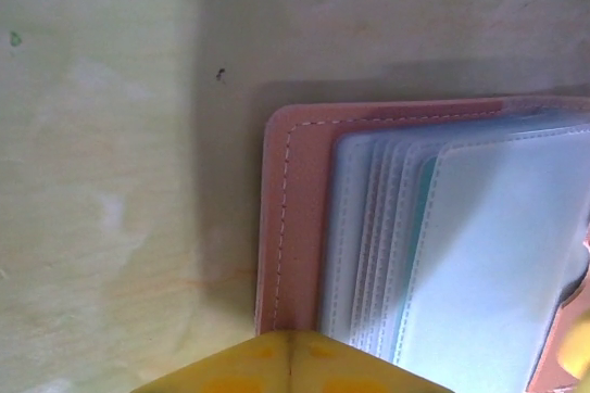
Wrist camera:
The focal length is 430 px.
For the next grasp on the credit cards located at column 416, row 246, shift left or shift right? right
